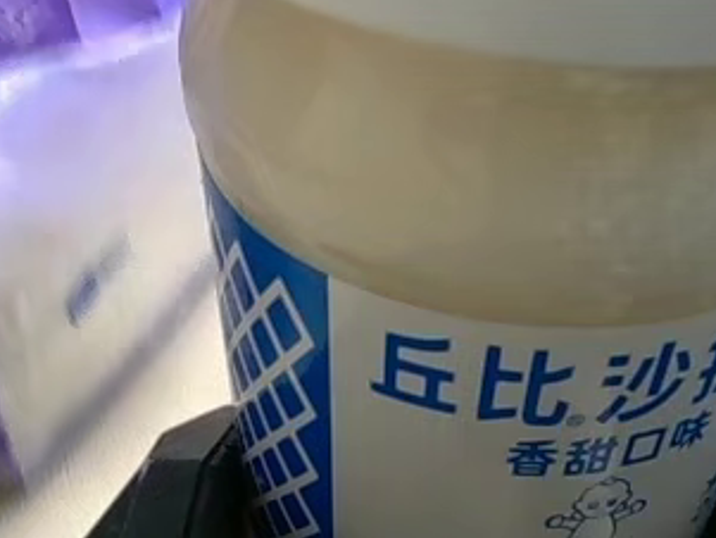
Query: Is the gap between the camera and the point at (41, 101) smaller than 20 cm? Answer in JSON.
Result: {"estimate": true}
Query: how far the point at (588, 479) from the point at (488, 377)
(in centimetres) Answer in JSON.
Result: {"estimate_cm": 1.4}
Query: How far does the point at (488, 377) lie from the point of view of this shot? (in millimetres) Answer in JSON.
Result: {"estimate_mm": 67}
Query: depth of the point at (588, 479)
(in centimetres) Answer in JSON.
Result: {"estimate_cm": 7.3}
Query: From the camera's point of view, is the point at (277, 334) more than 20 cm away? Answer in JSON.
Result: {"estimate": false}
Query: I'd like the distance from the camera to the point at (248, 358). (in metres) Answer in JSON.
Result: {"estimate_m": 0.080}
